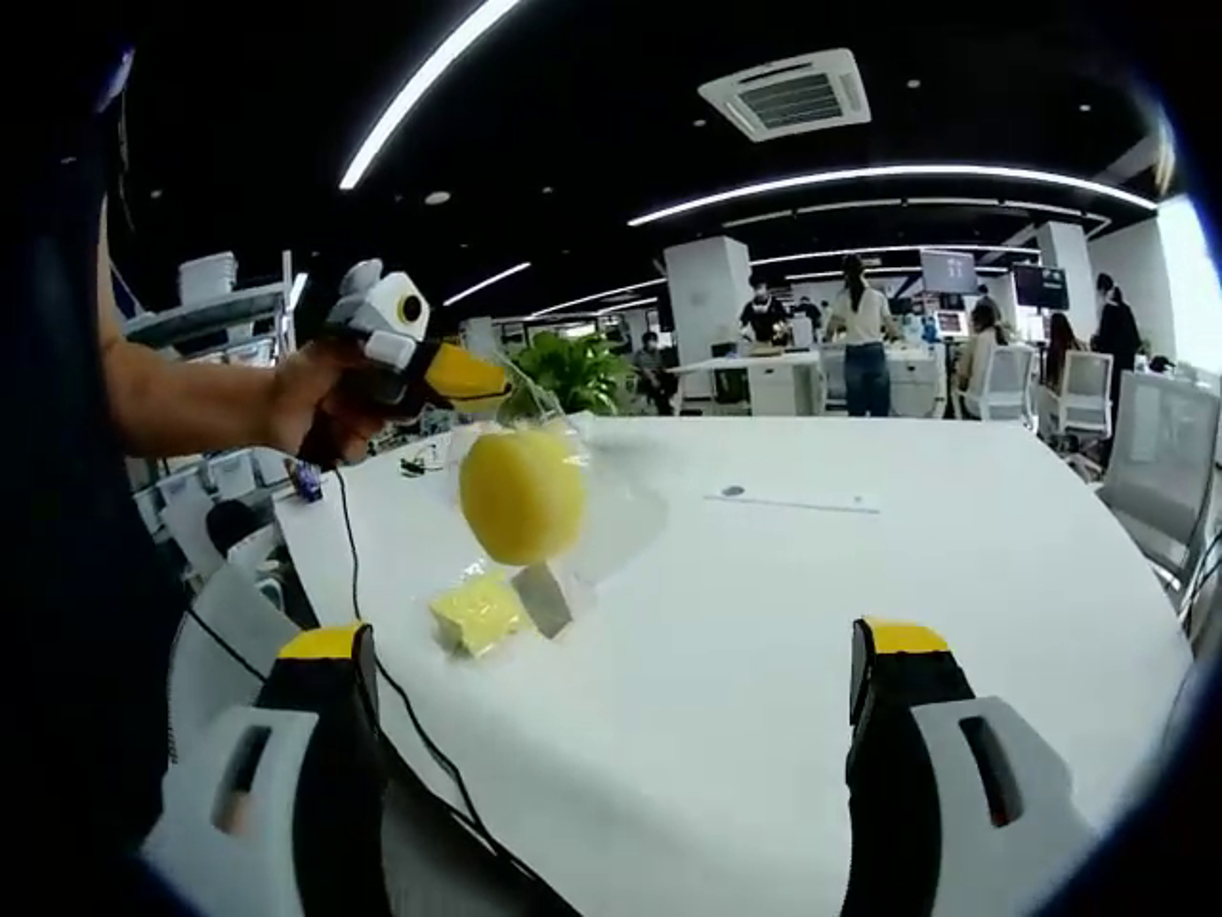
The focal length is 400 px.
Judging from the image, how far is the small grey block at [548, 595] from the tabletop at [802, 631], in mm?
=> Roughly 254 mm in a straight line.
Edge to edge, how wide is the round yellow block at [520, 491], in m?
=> Approximately 0.065 m.
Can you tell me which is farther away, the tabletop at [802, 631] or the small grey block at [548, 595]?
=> the tabletop
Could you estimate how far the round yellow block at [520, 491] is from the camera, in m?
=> Close to 0.185 m.
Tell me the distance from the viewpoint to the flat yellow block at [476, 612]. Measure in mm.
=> I'd estimate 365 mm.
